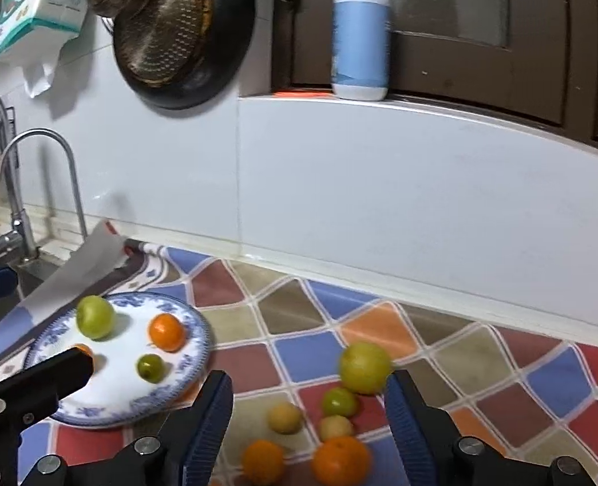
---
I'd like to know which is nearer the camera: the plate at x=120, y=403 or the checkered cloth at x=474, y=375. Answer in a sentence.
Looking at the plate at x=120, y=403 and the checkered cloth at x=474, y=375, what sits nearer the lens is the plate.
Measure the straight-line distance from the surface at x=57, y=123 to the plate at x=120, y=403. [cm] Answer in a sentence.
The vector from the surface at x=57, y=123 to the plate at x=120, y=403 has a length of 56.1cm.
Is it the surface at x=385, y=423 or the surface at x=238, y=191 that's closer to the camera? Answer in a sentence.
Of the surface at x=385, y=423 and the surface at x=238, y=191, the lower depth value goes to the surface at x=385, y=423.
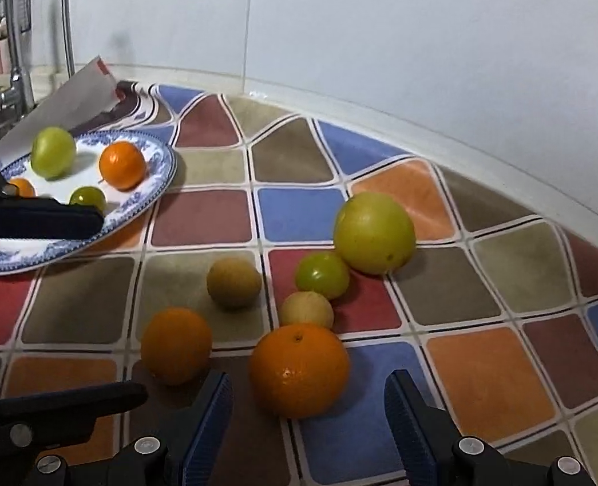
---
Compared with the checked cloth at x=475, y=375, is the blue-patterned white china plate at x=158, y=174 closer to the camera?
No.
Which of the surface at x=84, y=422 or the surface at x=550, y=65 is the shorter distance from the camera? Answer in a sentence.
Of the surface at x=84, y=422 and the surface at x=550, y=65, the camera is closer to the surface at x=84, y=422.
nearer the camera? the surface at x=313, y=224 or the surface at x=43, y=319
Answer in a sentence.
Between the surface at x=313, y=224 and the surface at x=43, y=319, the lens is nearest to the surface at x=43, y=319.
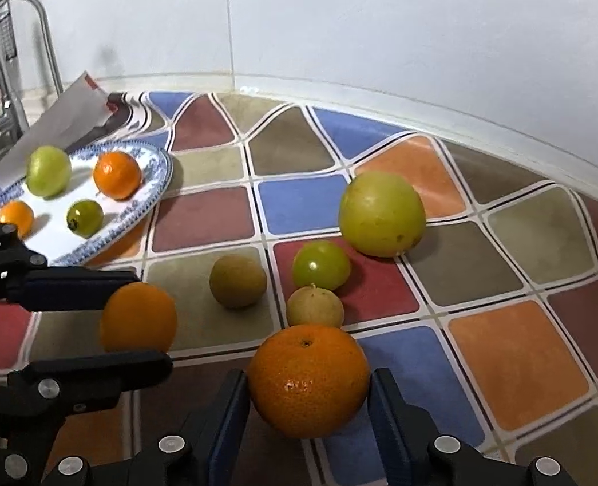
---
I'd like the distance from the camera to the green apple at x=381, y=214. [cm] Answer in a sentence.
Seen from the camera, the green apple at x=381, y=214 lies at a depth of 17.9cm.
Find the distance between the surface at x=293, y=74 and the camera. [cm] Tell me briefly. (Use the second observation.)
The surface at x=293, y=74 is at a depth of 31.2cm.
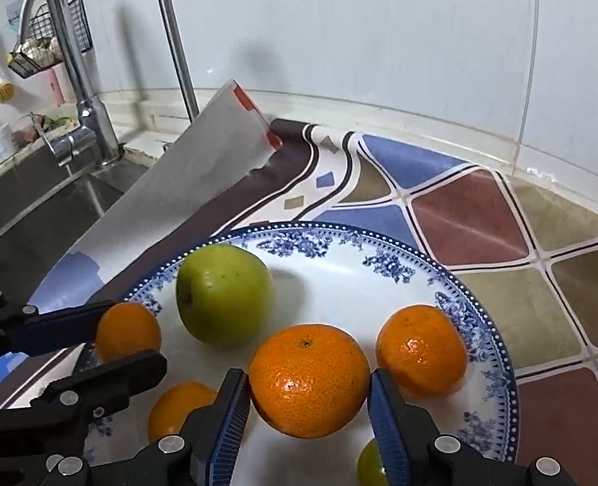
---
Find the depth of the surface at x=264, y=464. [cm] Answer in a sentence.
The surface at x=264, y=464 has a depth from the camera of 12.4cm.
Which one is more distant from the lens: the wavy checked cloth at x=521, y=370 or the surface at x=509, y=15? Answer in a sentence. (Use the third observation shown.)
Of the wavy checked cloth at x=521, y=370 and the surface at x=509, y=15, the one with the larger depth is the surface at x=509, y=15.
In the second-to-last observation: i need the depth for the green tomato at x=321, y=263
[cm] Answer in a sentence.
The estimated depth of the green tomato at x=321, y=263 from the camera is 17.1cm.
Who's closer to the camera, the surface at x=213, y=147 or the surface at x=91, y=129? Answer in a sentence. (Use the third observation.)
Between the surface at x=213, y=147 and the surface at x=91, y=129, the one more in the foreground is the surface at x=213, y=147.
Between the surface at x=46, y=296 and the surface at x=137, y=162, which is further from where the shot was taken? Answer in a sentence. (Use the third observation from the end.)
Comparing the surface at x=137, y=162 with the surface at x=46, y=296, the object at greater depth is the surface at x=137, y=162.
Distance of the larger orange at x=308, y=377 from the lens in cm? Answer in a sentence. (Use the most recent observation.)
The distance from the camera to the larger orange at x=308, y=377 comes out to 10.2cm.
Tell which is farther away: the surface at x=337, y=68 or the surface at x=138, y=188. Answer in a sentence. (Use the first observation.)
Of the two, the surface at x=337, y=68 and the surface at x=138, y=188, the farther is the surface at x=138, y=188.
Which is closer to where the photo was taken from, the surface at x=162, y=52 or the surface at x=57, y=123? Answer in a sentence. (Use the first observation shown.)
Between the surface at x=162, y=52 and the surface at x=57, y=123, the one that comes first in depth is the surface at x=162, y=52.
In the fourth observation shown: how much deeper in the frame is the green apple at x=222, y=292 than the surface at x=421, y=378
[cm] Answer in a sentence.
The extra depth of the green apple at x=222, y=292 over the surface at x=421, y=378 is 2.9cm.
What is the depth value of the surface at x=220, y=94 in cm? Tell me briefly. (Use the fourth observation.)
Measured from the camera, the surface at x=220, y=94 is 26.0cm away.
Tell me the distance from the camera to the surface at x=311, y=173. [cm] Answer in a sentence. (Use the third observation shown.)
Seen from the camera, the surface at x=311, y=173 lies at a depth of 28.2cm.
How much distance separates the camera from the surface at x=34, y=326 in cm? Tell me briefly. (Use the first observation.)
The surface at x=34, y=326 is at a depth of 37.1cm.
